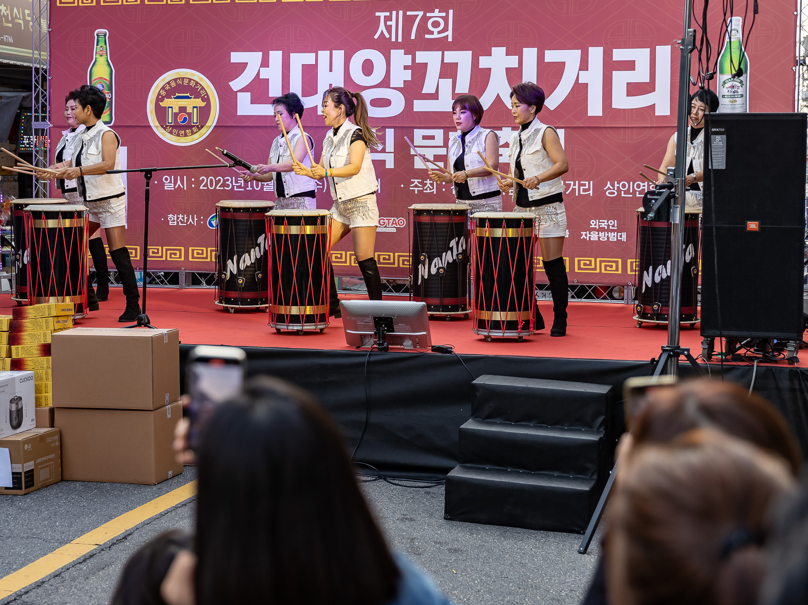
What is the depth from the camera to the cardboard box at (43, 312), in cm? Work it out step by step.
Edges: (12, 313), (74, 308)
True size parallel to the image plane: about 35.0 cm
Apparent size = sqrt((74 - 12)^2 + (313 - 308)^2) = 62 px
Focal length: about 1030 px
Distance from the camera = focal length * true size / apparent size = 1030 * 35.0 / 62 = 581.5 cm
